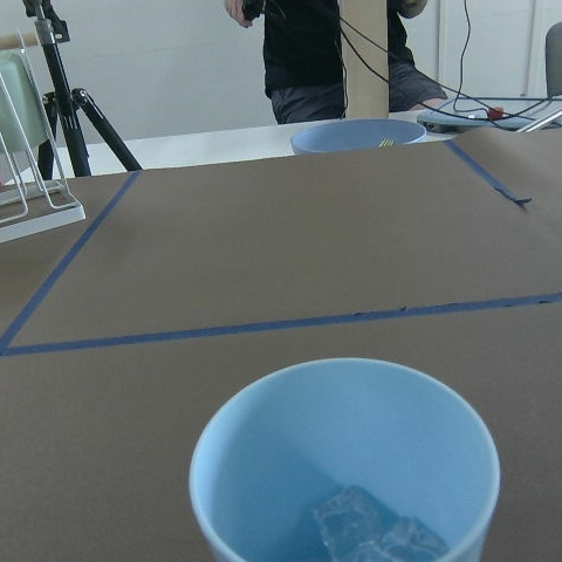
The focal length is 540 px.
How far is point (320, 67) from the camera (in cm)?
149.2
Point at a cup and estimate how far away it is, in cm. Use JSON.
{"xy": [324, 426], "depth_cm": 18.7}
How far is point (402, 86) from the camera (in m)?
1.404
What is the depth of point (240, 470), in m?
0.177
